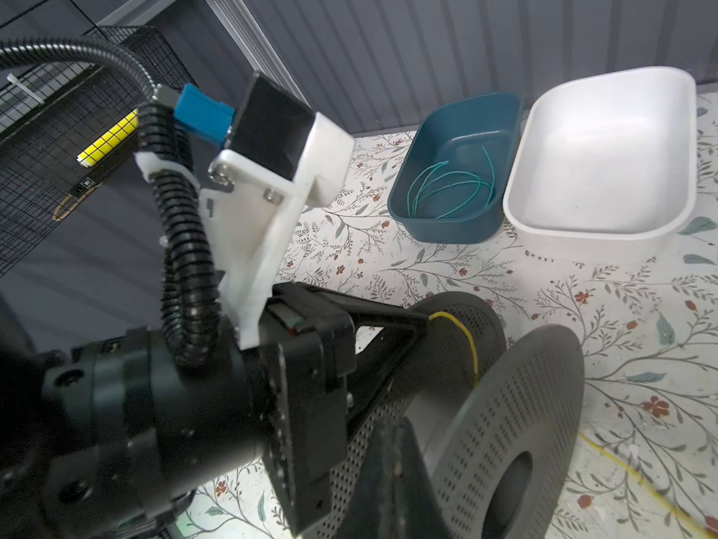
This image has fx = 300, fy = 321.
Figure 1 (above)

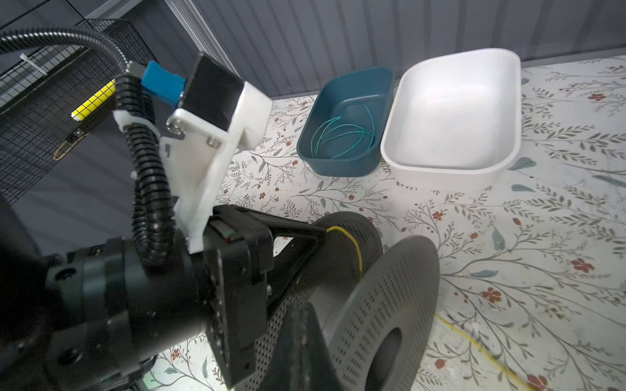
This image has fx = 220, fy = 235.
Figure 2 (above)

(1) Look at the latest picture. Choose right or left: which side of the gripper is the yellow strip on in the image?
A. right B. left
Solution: A
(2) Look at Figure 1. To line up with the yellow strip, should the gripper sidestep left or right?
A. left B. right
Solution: B
